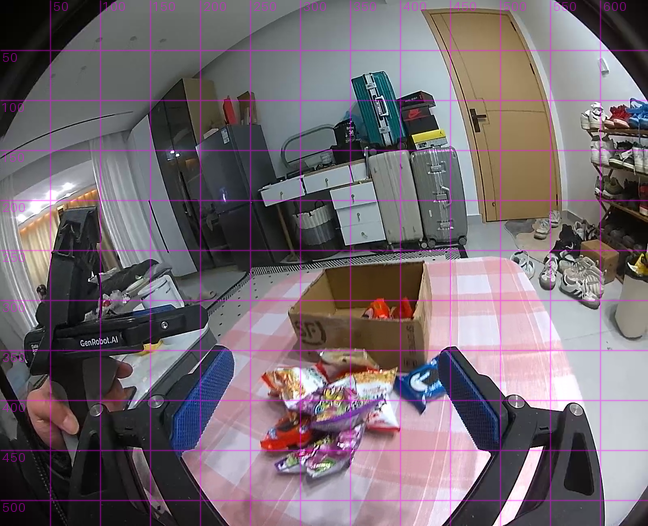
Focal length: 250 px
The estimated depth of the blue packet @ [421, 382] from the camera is 0.32 m.
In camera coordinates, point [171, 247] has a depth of 3.16 m.
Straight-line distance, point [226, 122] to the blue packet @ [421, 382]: 3.20 m.
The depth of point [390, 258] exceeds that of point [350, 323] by 1.77 m.
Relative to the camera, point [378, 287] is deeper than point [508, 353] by 0.19 m.
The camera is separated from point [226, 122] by 2.34 m.
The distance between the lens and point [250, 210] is 2.47 m.
